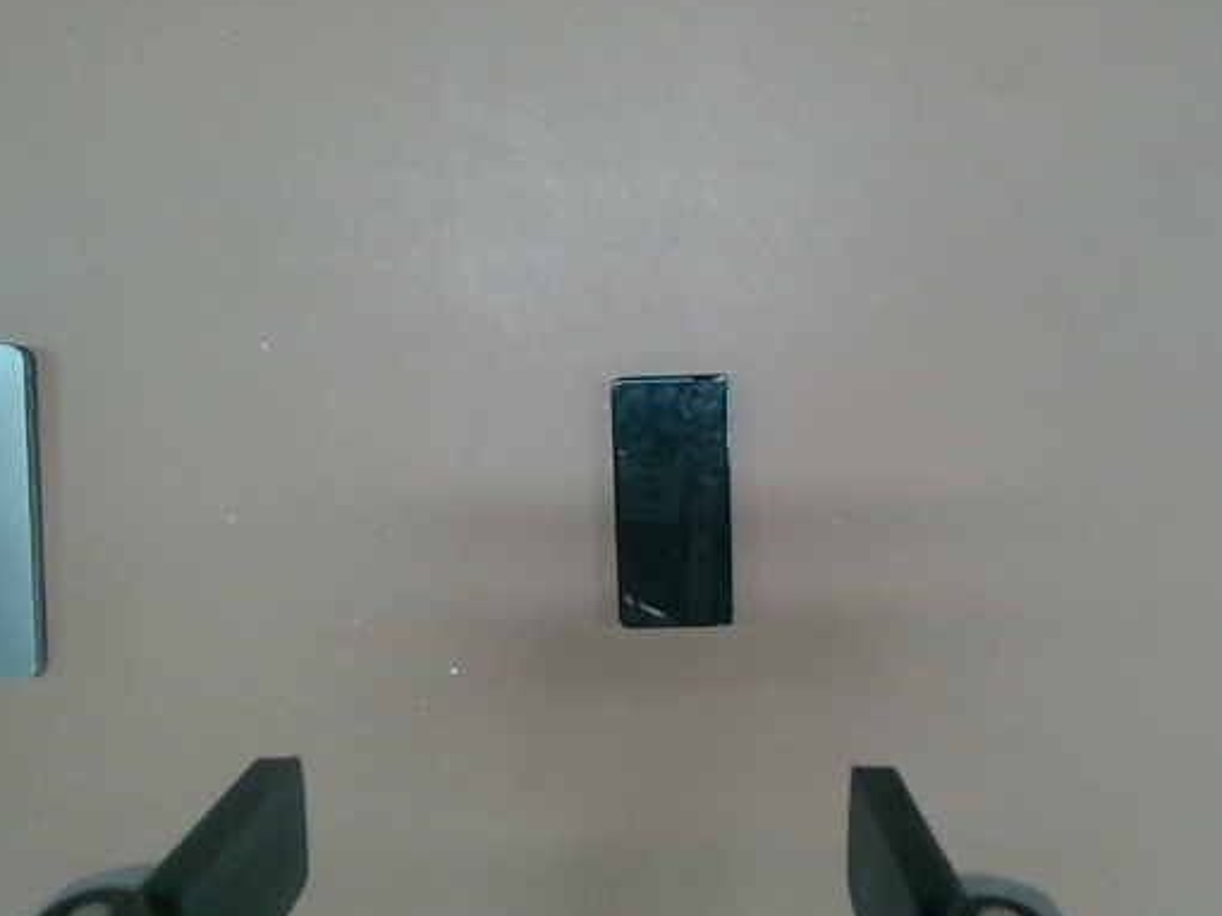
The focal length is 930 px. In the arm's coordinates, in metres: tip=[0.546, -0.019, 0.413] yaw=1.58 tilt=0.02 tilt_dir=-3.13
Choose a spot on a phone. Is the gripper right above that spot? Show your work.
Phone: pixel (675, 501)
Spot straight below the gripper: (623, 483)
Offset right in the picture ≈ 0.032 m
Offset up in the picture ≈ -0.011 m
Picture right, in the arm's axes = (cos(yaw), sin(yaw)) = (cos(1.58), sin(1.58)) = (-0.009, 1.000)
Picture up, in the arm's axes = (-sin(yaw), cos(yaw)) = (-1.000, -0.009)
Move = offset right · picture right + offset up · picture up = 0.032 · (-0.009, 1.000) + (-0.011) · (-1.000, -0.009) = (0.011, 0.032) m
New position = tip + move = (0.546, -0.019) + (0.011, 0.032) = (0.557, 0.013) m
Distance to move = √(0.011² + 0.032²) = 0.034 m
Lined up (within 0.02 m)? 0.034 ≥ 0.02, so no
